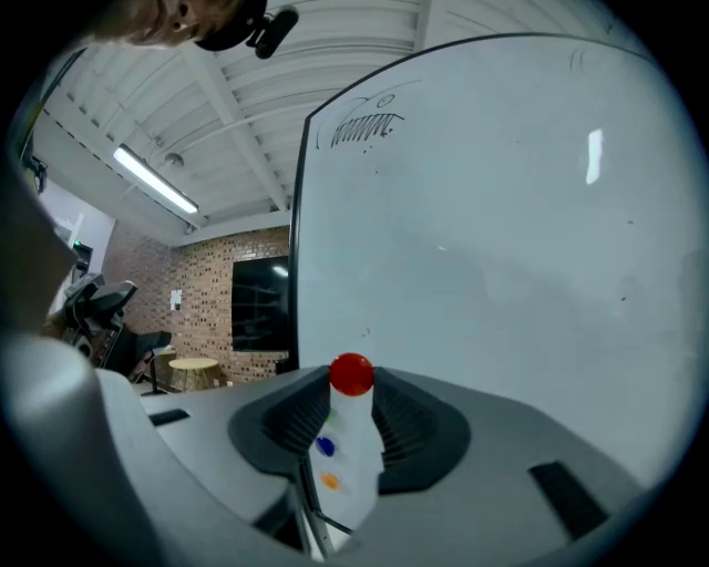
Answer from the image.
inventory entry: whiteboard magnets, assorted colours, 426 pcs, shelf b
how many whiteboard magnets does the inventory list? the inventory lists 426 pcs of whiteboard magnets.
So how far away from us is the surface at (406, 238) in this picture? about 147 mm
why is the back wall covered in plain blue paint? it isn't, it's brick
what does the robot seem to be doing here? gripping a round piece at a whiteboard
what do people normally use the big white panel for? writing and drawing with markers
